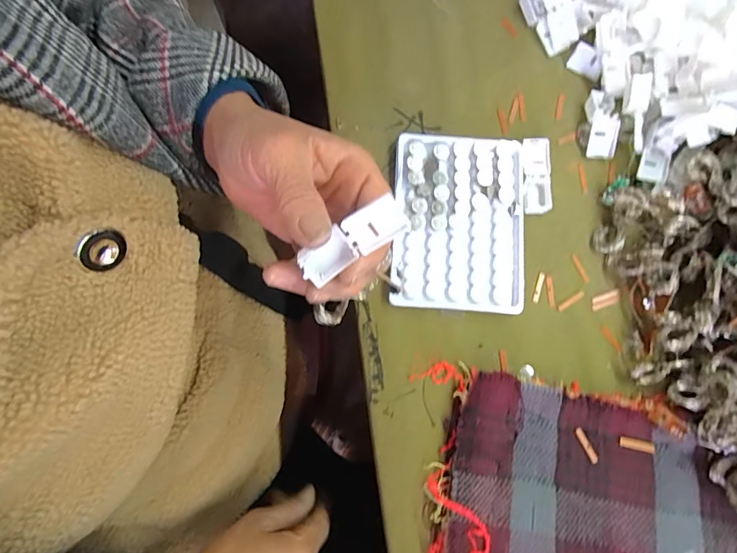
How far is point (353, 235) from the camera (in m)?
0.20
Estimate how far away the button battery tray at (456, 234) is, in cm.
32.9
